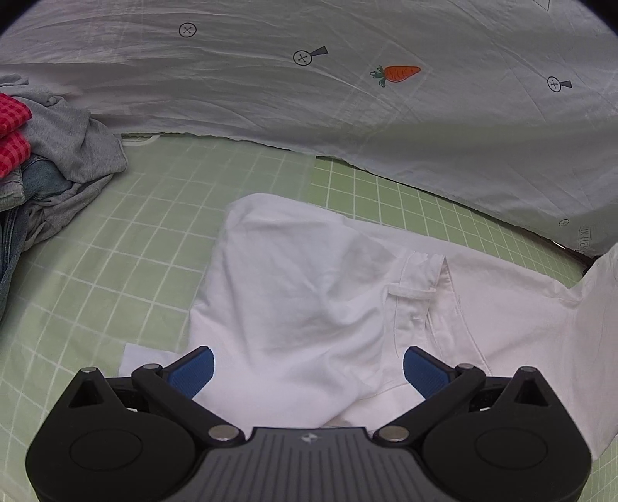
From where this photo was taken, how far away is the green grid mat @ <116, 270>? Use inches. No need to be exact. Answer: The green grid mat @ <116, 270> appears at a camera distance of 10 inches.
Give a pixel on the white garment, and its distance along the optical axis in inches. Answer: <301, 309>, 8 inches
Is the surface at <471, 182> more than 30 inches from where the picture was taken? True or false? Answer: False.
Find the depth of the surface at <343, 370>. Use inches. No need to be exact. Answer: The surface at <343, 370> is at a depth of 7 inches.
